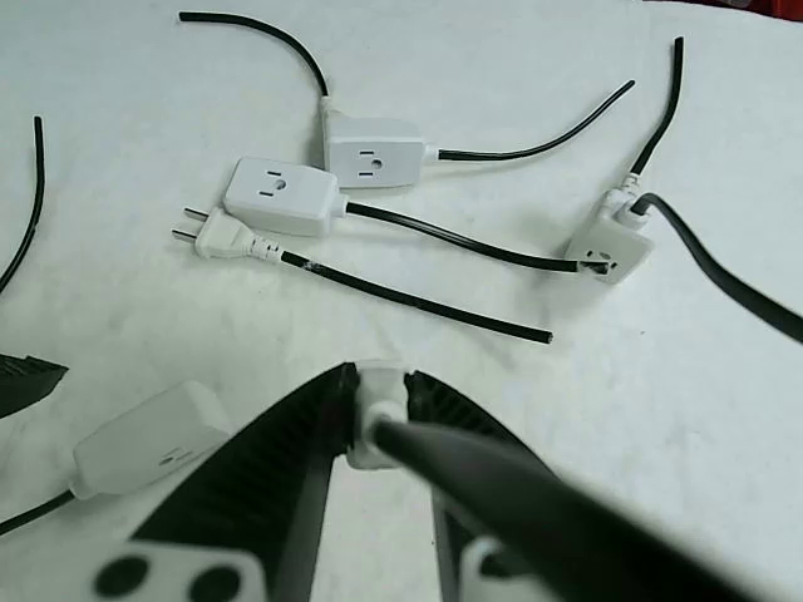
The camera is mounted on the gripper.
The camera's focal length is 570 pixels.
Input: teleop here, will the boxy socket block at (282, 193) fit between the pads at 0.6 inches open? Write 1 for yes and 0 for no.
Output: 0
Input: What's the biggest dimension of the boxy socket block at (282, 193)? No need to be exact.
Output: Somewhere around 2 inches.
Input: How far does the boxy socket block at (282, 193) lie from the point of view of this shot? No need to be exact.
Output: About 10 inches.
